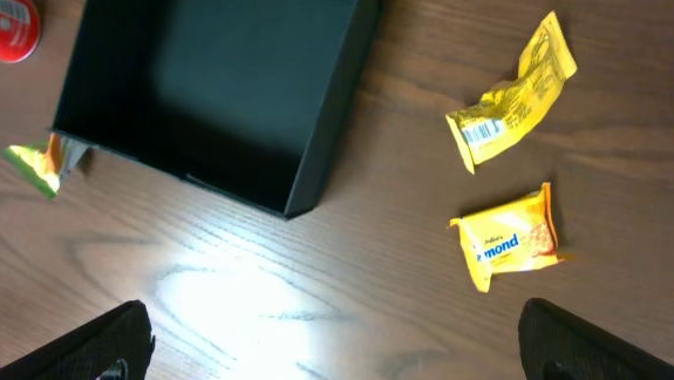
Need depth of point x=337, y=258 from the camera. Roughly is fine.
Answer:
33 centimetres.
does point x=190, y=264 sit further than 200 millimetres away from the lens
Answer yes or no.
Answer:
Yes.
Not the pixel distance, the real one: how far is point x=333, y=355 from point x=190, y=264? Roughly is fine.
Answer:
15 centimetres.
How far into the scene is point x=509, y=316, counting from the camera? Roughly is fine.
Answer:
31 centimetres.
